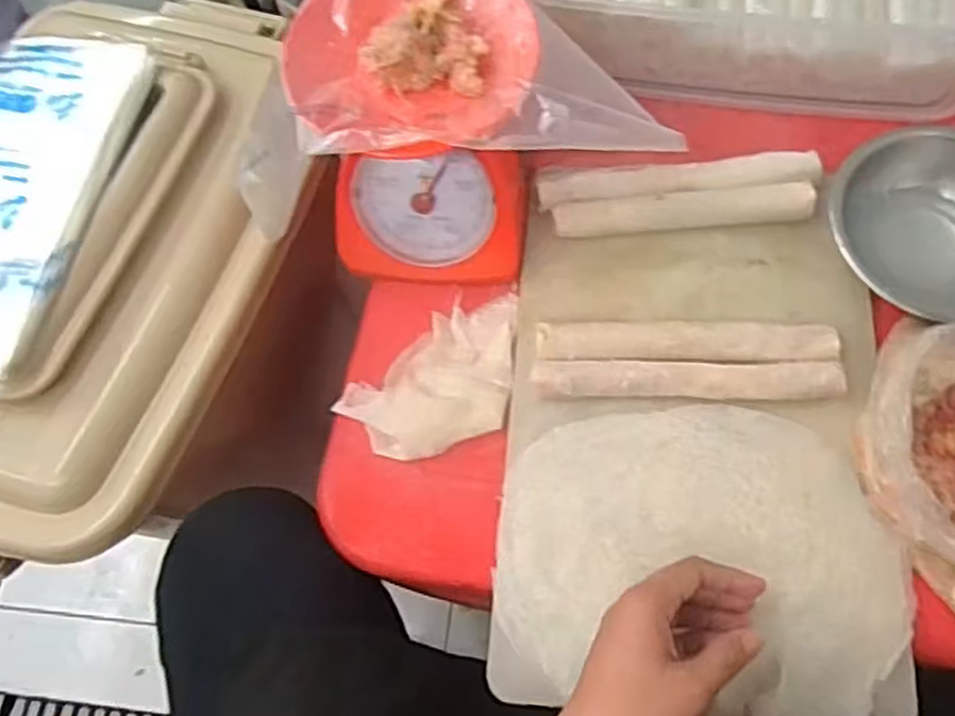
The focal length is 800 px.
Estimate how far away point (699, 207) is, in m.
0.608
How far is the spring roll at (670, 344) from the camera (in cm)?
57.8
